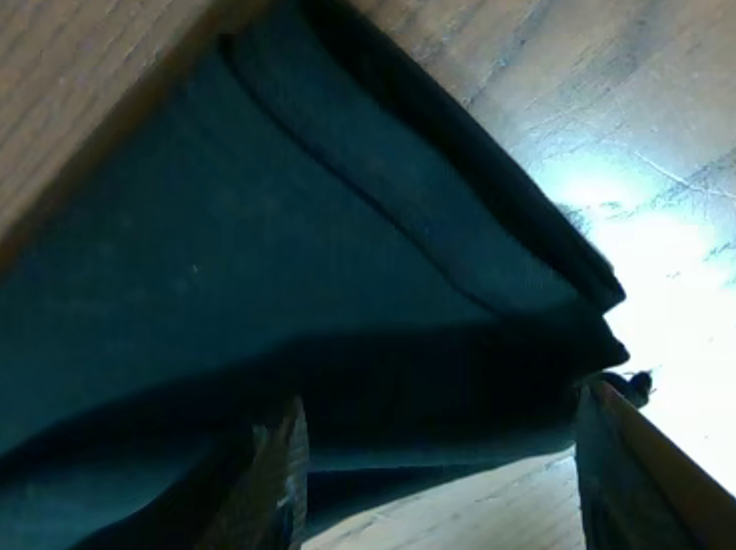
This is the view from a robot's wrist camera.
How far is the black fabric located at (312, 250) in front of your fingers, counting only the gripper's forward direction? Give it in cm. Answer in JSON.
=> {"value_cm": 7.8}
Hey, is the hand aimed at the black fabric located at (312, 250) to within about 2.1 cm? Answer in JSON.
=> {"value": false}
